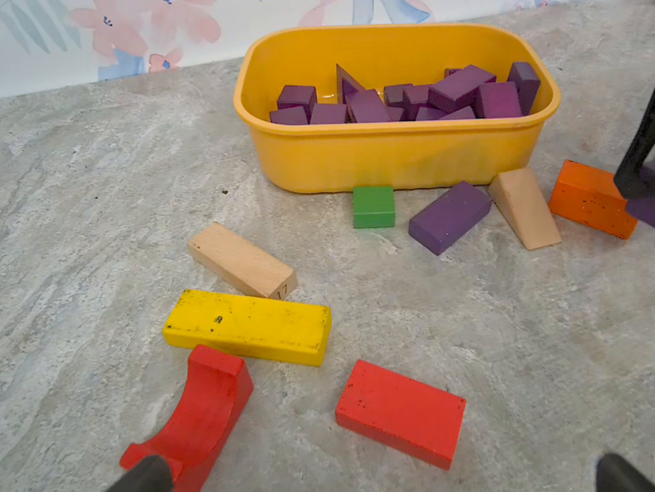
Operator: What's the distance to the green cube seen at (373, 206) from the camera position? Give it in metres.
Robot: 0.318
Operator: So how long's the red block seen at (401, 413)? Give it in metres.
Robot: 0.059
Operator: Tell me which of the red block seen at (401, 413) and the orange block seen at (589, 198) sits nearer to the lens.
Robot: red block
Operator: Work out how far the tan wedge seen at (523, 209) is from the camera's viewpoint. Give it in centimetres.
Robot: 31.7
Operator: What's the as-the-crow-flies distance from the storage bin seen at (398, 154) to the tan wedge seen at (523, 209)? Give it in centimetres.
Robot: 9.8
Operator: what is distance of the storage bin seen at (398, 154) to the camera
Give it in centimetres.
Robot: 31.6
